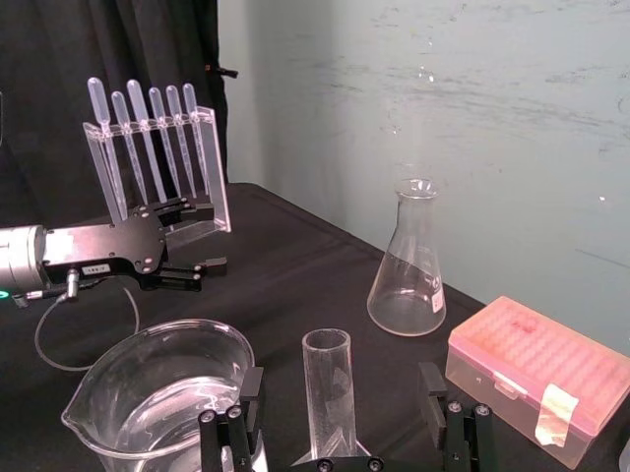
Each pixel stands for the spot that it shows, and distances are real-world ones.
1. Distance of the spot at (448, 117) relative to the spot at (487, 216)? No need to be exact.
About 20 cm.
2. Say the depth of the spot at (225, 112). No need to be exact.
I'd estimate 118 cm.
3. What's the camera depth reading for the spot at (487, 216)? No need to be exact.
72 cm or so.
